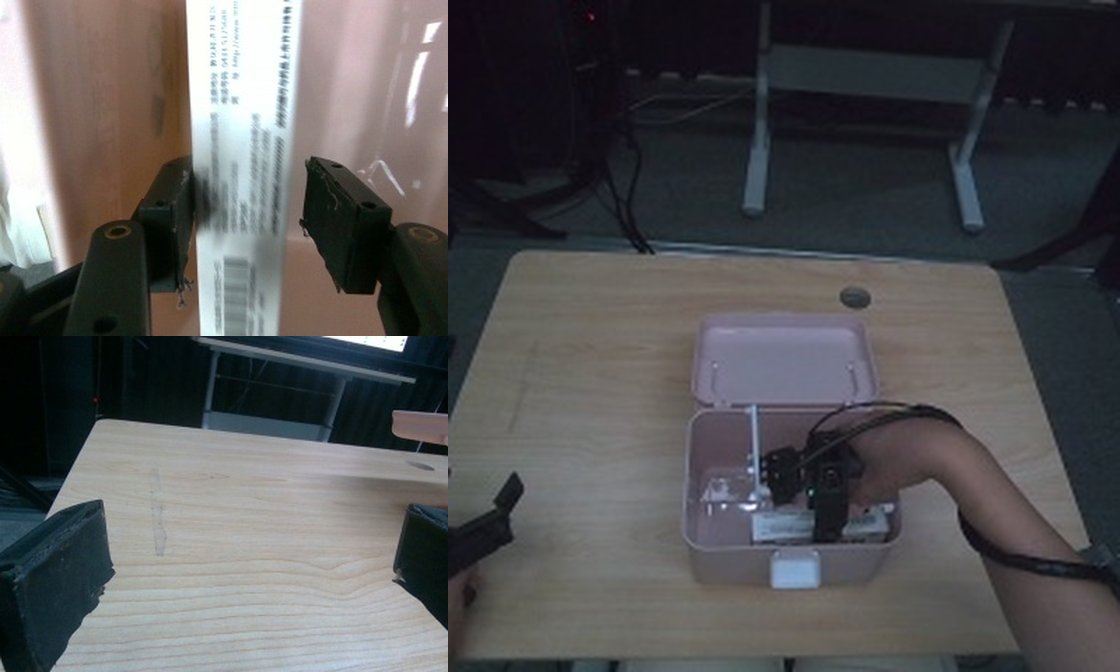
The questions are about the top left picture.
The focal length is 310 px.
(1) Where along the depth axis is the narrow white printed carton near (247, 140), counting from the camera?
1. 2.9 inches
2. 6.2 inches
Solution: 1.
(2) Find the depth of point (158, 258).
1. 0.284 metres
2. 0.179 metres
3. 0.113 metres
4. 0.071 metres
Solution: 4.
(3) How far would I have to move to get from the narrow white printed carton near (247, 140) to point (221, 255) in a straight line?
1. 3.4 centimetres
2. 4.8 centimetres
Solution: 1.
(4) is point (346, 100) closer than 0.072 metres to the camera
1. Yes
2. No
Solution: 2.
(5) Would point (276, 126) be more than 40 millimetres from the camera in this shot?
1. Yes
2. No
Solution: 1.
